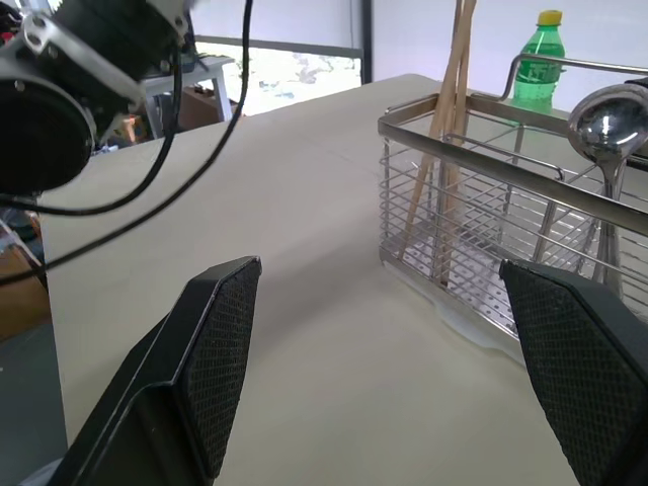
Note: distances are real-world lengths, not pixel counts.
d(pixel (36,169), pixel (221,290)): 0.187 m.
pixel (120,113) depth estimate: 0.230 m.
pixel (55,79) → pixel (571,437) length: 0.254 m.
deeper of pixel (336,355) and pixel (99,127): Pixel (336,355).
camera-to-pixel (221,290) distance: 0.075 m.
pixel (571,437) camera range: 0.071 m.
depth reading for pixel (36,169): 0.204 m.
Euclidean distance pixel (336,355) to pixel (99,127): 0.215 m.
